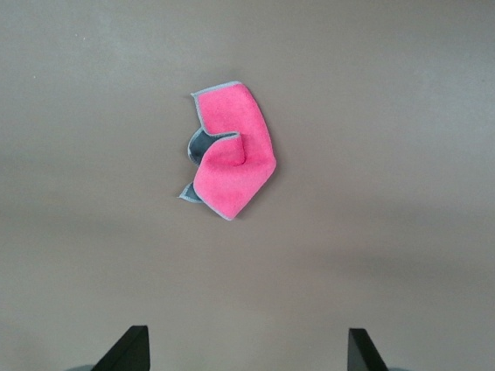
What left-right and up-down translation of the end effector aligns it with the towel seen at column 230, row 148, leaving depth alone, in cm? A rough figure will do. left: 5 centimetres, up: 11 centimetres
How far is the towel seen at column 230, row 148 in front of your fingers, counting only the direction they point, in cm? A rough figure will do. 38 centimetres
